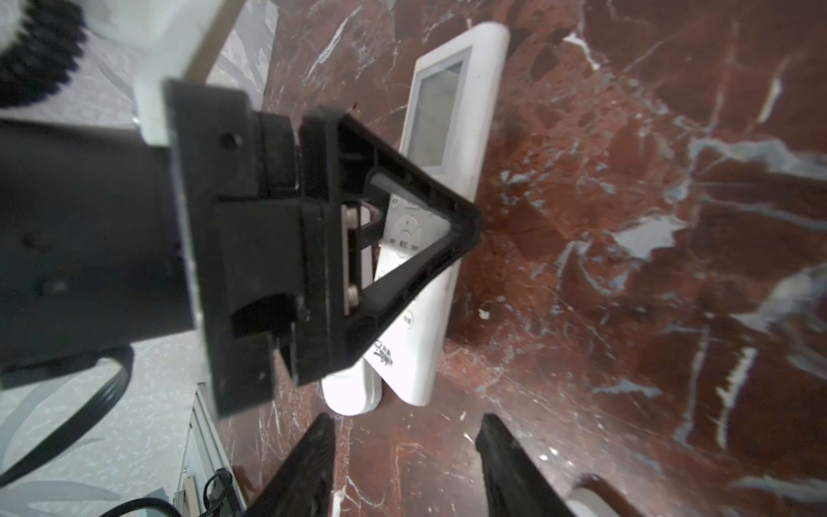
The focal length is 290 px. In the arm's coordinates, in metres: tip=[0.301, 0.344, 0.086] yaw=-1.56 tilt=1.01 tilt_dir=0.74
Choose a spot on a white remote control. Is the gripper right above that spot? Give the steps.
White remote control: at (452, 101)
Going straight down, the gripper lands at: (508, 392)
Offset right in the picture ≈ 0.011 m (as if seen from straight overhead; perspective puts the point's pixel left of the landing spot)
Offset up in the picture ≈ 0.119 m
Picture right, in the arm's axes = (cos(yaw), sin(yaw)) = (cos(-1.56), sin(-1.56)) = (0.011, -1.000)
Picture up, in the arm's axes = (-sin(yaw), cos(yaw)) = (1.000, 0.011)
Move = offset right × picture right + offset up × picture up = 0.011 × (0.011, -1.000) + 0.119 × (1.000, 0.011) = (0.119, -0.010) m
Target = tip + move = (0.301, 0.344) + (0.119, -0.010) = (0.420, 0.334) m
Distance to move = √(0.119² + (-0.010)²) = 0.119 m
Lined up (within 0.02 m)? 0.119 ≥ 0.02, so no
